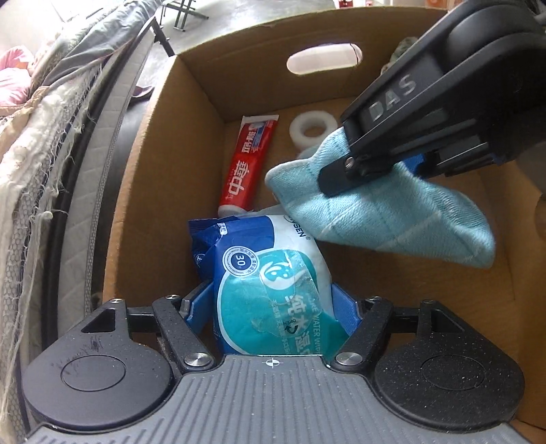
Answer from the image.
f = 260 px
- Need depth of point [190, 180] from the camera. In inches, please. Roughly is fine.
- 8 in, roughly.
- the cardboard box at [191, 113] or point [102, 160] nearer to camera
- The closer one is the cardboard box at [191, 113].
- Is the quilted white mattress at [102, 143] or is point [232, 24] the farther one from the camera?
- It's point [232, 24].
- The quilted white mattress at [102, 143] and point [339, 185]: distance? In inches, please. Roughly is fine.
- Roughly 24 in.
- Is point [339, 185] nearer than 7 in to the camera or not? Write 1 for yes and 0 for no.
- 1
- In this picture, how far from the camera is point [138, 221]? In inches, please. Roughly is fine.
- 6 in, roughly.
